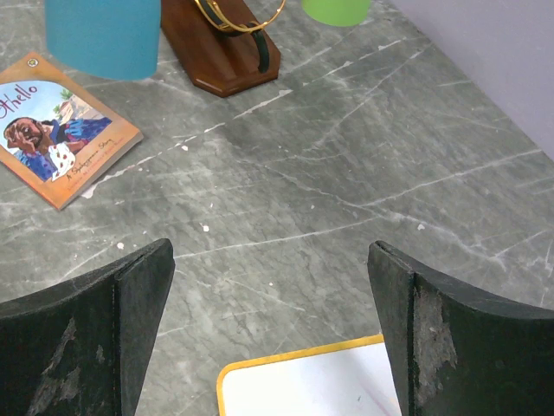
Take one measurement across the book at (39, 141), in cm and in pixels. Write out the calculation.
Physical span ≈ 13.0 cm
Endpoints: (14, 172), (84, 90)
Apparent span = √((84 - 14)² + (172 - 90)²) = 108 px
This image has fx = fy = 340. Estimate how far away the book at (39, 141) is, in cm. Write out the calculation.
Distance = focal length × physical span / apparent span = 340 × 13.0 / 108 = 40.9 cm
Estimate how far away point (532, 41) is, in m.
0.453
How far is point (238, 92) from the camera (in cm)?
47.6
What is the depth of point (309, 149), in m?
0.455
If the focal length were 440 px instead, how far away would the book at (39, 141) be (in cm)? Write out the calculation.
Distance = focal length × physical span / apparent span = 440 × 13.0 / 108 = 53.0 cm
